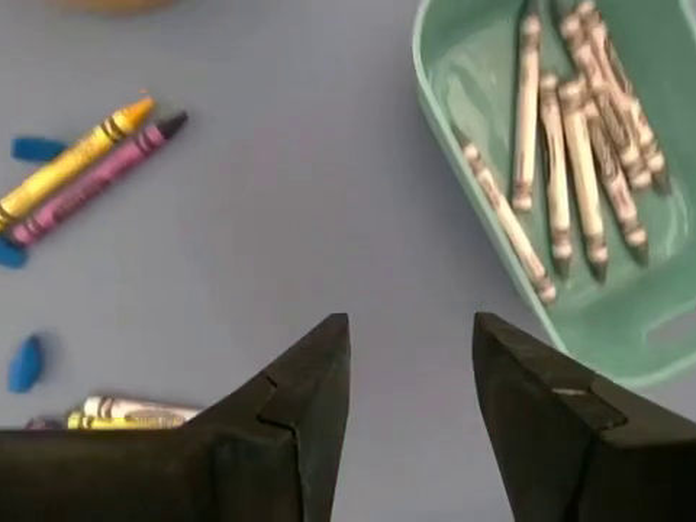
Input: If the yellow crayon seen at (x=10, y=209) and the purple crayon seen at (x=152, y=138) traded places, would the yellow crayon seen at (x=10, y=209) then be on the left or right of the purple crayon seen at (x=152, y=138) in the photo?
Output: right
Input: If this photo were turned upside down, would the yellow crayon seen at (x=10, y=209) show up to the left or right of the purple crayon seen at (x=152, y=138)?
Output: right
